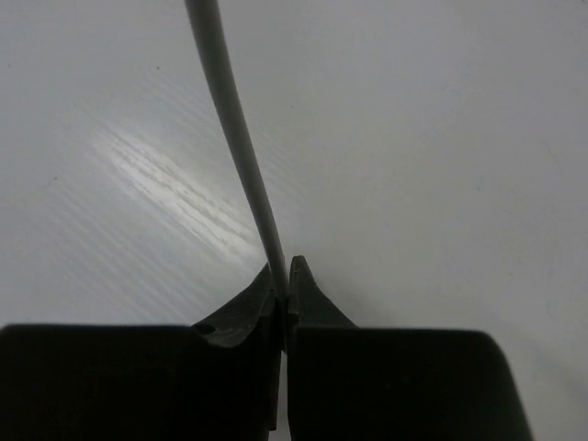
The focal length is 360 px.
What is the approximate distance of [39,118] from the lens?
16.6cm

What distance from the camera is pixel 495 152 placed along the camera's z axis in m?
0.187

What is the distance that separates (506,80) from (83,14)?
0.223m

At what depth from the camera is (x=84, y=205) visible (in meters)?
0.161

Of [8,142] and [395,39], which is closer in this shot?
[8,142]

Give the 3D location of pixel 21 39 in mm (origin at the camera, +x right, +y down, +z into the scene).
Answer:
(-135, -86, 172)

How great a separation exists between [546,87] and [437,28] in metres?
0.068

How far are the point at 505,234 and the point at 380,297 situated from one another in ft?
0.237

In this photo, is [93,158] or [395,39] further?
[395,39]

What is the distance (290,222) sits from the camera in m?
0.169

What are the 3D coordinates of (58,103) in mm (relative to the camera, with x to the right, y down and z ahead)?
(-115, -54, 168)

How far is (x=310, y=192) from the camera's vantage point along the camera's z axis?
173 mm

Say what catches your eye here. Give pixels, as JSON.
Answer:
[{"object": "thin grey cable", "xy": [234, 129]}]

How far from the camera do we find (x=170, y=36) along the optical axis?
0.180m

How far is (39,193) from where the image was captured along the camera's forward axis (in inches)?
6.32

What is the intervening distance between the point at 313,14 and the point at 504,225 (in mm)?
148

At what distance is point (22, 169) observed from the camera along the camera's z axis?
0.161 m
